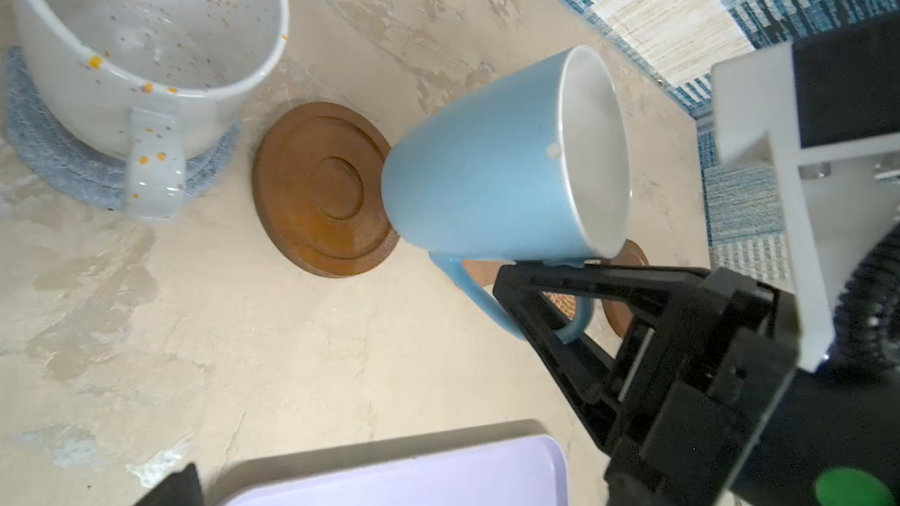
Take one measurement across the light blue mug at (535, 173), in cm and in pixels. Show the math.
Actual size ≈ 11.4 cm
Edges: (434, 262), (618, 102)
Apparent size = √((618 − 434)² + (262 − 102)²) = 244 px
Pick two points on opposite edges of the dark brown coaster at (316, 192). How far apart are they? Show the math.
Actual size ≈ 10.7 cm
Edges: (316, 102), (330, 277)
Apparent size = √((330 − 316)² + (277 − 102)²) = 176 px
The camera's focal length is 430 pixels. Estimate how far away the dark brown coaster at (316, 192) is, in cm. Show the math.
Depth = focal length × actual size / apparent size = 430 × 10.7 / 176 = 26.1 cm
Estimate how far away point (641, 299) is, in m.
0.15
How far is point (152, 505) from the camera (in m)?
0.08
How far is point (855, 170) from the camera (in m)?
0.12
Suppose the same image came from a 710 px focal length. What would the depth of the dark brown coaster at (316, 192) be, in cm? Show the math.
Depth = focal length × actual size / apparent size = 710 × 10.7 / 176 = 43.2 cm
